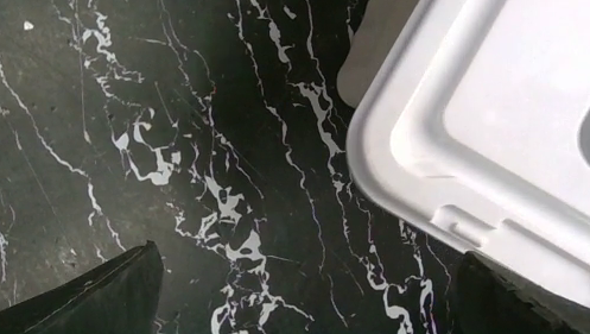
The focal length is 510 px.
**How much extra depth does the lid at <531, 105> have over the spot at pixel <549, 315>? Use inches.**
5 inches

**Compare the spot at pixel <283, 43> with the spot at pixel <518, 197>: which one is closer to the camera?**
the spot at pixel <518, 197>

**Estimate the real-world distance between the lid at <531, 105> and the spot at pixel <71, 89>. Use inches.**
9 inches

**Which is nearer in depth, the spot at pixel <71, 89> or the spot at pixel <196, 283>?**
the spot at pixel <71, 89>

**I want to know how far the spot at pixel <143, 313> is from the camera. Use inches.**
5 inches

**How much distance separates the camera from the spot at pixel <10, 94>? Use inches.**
10 inches

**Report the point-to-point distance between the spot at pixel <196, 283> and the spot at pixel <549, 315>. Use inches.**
11 inches

